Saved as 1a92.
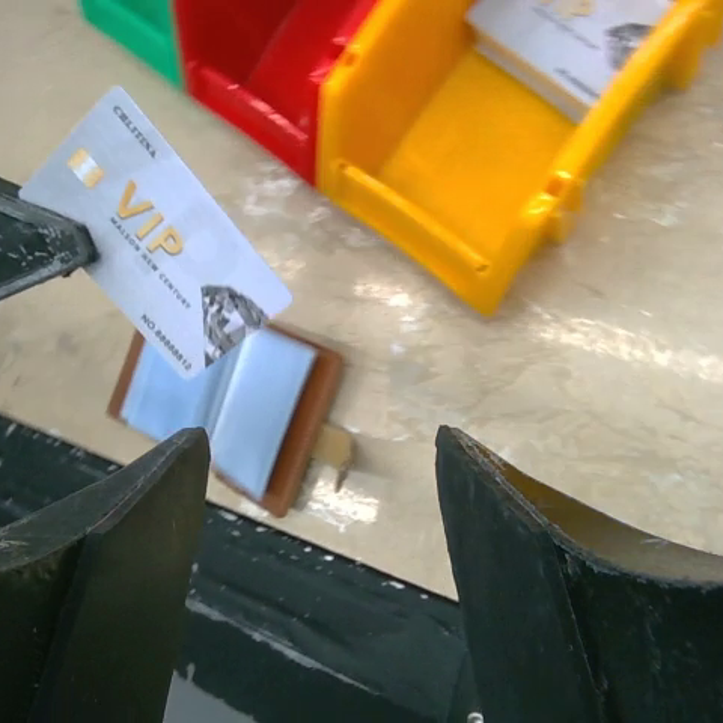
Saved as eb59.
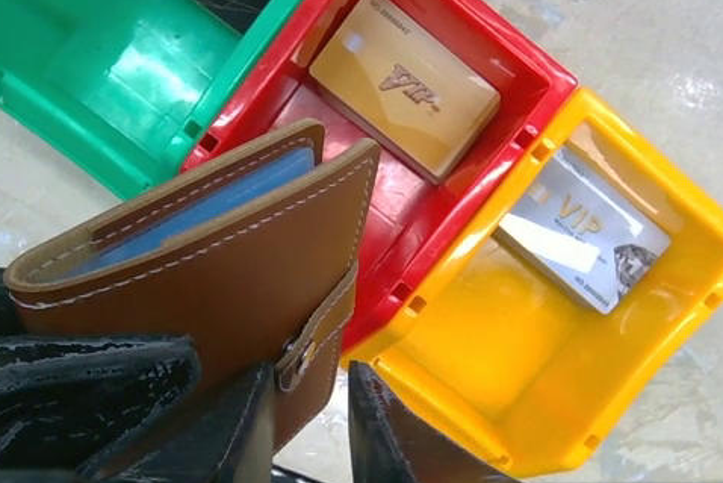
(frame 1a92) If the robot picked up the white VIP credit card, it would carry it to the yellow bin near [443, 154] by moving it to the right in the frame.
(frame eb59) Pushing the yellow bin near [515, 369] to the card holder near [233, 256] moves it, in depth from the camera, closer
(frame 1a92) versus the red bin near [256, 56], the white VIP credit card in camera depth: closer
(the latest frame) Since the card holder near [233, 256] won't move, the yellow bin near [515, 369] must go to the left in the image to meet it.
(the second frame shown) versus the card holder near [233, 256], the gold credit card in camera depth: farther
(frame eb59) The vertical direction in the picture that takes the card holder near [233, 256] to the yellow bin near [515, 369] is down.
